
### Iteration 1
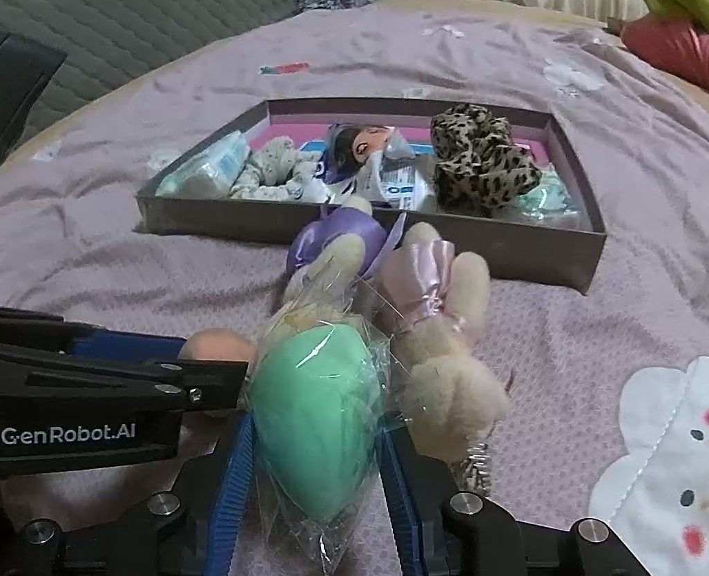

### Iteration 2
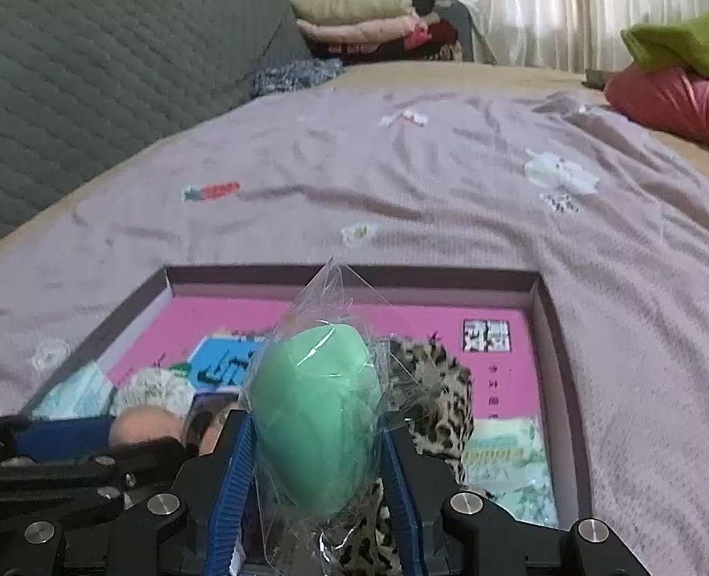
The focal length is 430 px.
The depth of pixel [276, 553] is twelve centimetres.
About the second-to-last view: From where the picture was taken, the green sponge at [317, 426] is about eleven centimetres away.
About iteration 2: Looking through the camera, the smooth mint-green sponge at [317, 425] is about eleven centimetres away.
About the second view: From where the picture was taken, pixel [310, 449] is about eleven centimetres away.
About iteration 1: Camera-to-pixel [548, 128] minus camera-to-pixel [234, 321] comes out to fourteen centimetres.
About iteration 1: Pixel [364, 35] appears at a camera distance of sixty-nine centimetres.
